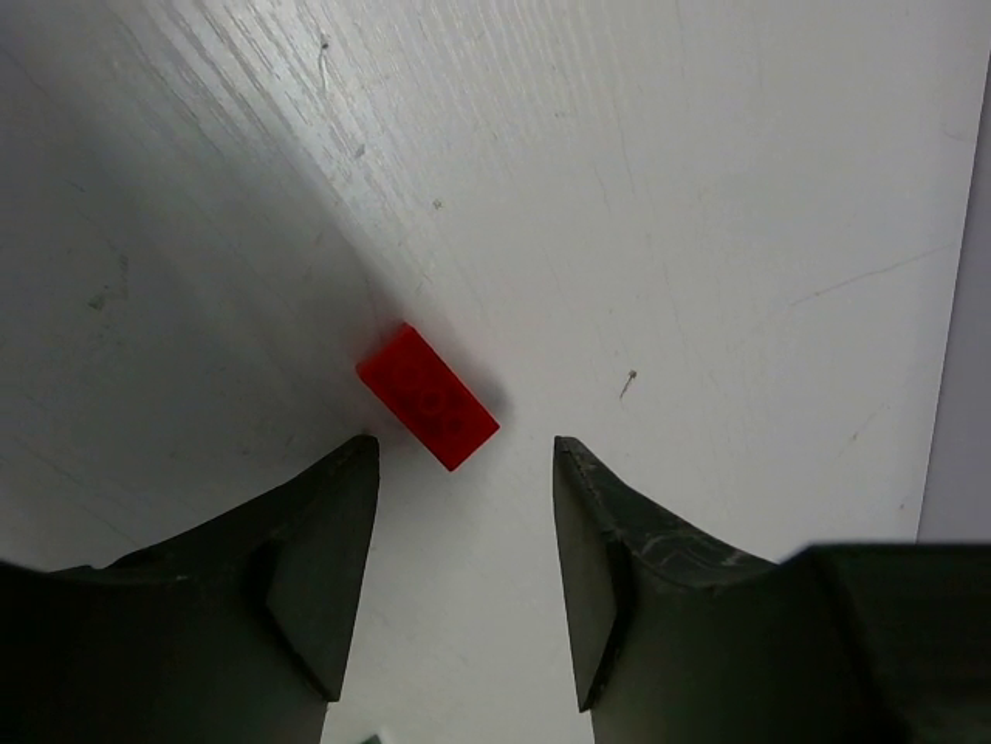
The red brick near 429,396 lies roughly 2 centimetres from the fingertips.
